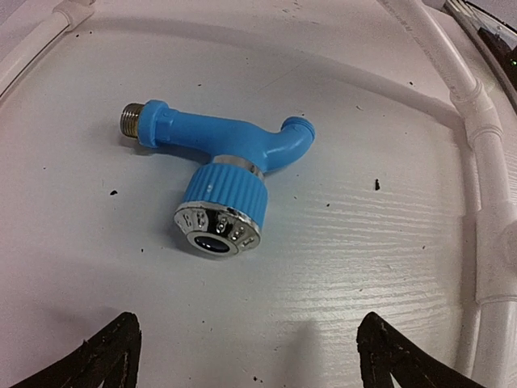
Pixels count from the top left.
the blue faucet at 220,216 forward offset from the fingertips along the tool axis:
2.8 cm
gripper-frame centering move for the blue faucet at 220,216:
left by 1.3 cm; up by 3.2 cm
